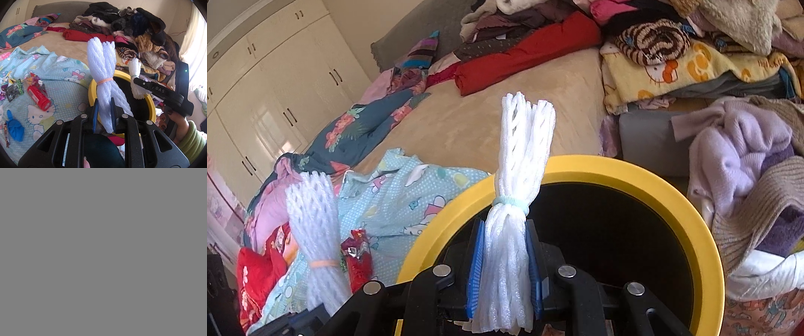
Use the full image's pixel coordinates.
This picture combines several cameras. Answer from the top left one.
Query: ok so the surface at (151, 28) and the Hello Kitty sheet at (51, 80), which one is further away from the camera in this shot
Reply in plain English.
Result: Looking at the surface at (151, 28) and the Hello Kitty sheet at (51, 80), the one further back is the surface at (151, 28).
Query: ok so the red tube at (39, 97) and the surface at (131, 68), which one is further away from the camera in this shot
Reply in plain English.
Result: Looking at the red tube at (39, 97) and the surface at (131, 68), the one further back is the surface at (131, 68).
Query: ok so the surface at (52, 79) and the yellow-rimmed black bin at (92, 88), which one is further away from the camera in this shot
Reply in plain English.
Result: Looking at the surface at (52, 79) and the yellow-rimmed black bin at (92, 88), the one further back is the surface at (52, 79).
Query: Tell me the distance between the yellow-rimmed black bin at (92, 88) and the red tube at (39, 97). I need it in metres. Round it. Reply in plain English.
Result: The straight-line distance between the yellow-rimmed black bin at (92, 88) and the red tube at (39, 97) is 0.15 m.
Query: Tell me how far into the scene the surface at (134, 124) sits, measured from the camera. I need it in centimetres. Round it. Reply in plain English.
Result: In camera coordinates, the surface at (134, 124) has a depth of 6 cm.
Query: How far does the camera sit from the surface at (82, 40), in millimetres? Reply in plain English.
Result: In camera coordinates, the surface at (82, 40) has a depth of 639 mm.
